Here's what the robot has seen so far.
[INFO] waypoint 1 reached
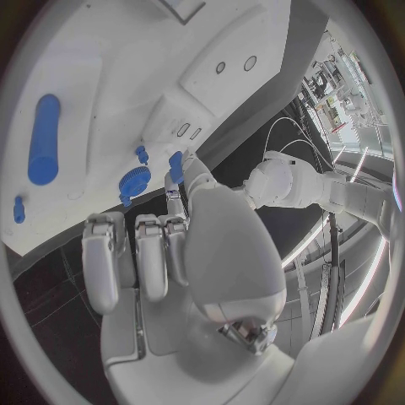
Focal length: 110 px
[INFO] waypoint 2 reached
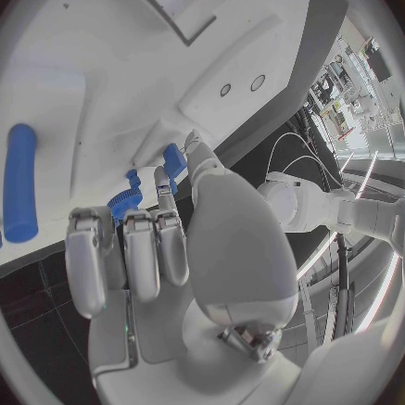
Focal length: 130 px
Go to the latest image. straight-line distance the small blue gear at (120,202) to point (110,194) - 1.8 cm
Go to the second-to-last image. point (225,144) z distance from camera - 40.7 cm
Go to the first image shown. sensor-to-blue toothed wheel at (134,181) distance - 16.9 cm
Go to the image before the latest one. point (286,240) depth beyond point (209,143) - 59.3 cm
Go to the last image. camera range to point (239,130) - 24.8 cm
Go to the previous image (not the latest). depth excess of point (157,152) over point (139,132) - 6.3 cm
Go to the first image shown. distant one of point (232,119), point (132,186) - point (232,119)
